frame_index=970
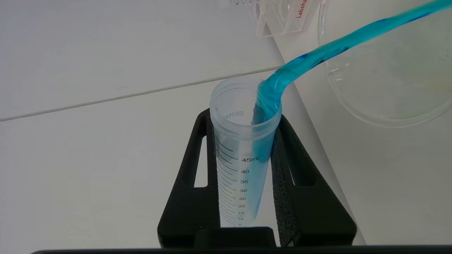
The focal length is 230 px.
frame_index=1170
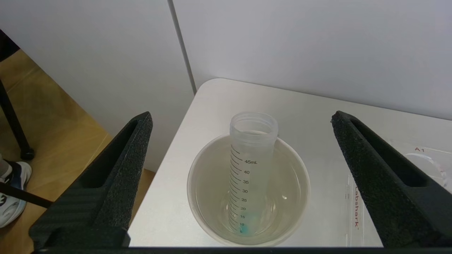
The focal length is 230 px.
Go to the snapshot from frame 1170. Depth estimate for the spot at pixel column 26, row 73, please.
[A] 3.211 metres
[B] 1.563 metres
[B] 1.563 metres

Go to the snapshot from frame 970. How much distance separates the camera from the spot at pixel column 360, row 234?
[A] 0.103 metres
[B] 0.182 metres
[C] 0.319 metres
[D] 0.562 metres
[C] 0.319 metres

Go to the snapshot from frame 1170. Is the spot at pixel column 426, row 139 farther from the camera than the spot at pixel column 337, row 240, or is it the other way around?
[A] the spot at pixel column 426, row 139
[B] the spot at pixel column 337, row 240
[A] the spot at pixel column 426, row 139

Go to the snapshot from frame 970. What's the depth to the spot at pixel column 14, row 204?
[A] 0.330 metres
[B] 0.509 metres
[A] 0.330 metres

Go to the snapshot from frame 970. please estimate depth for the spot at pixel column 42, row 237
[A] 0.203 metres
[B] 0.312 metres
[B] 0.312 metres

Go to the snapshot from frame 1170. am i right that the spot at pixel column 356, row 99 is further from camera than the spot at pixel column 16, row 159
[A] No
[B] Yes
[A] No

